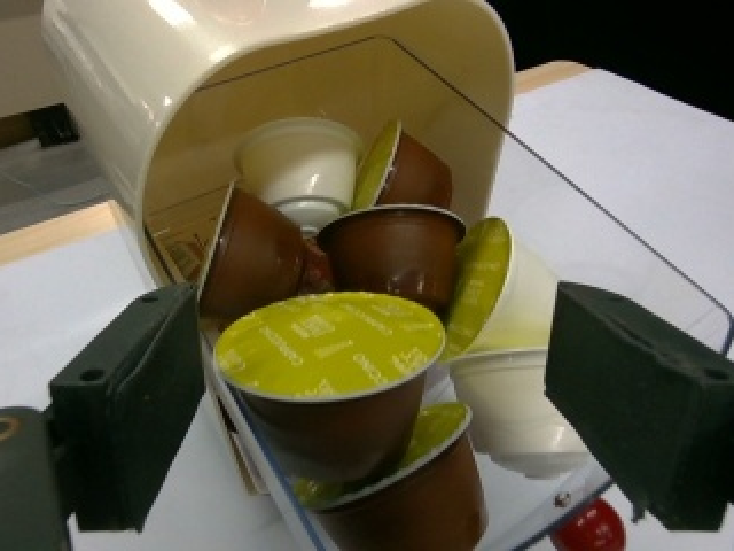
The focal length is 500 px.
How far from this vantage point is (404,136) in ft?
0.58

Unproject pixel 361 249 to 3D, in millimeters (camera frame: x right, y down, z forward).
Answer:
(-2, -8, 161)

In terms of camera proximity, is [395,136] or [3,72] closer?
[395,136]

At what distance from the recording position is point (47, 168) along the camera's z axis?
1703mm

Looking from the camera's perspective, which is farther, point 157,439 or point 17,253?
point 17,253

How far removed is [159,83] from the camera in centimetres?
11.0

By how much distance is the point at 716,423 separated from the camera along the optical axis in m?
0.07

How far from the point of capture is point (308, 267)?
0.17m

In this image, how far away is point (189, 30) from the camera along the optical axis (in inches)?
4.56

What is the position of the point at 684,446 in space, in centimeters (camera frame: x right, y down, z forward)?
(4.2, 2.3, 6.8)

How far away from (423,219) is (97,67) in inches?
4.20

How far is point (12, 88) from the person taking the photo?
127.6cm

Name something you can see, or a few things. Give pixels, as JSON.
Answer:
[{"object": "clear lid", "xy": [581, 276]}]

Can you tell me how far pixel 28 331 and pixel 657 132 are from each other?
0.57 m

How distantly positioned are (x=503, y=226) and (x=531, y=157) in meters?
0.03

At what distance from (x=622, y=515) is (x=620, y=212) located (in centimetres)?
24.8

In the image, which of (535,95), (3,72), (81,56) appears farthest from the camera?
(3,72)

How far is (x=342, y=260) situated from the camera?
0.17m
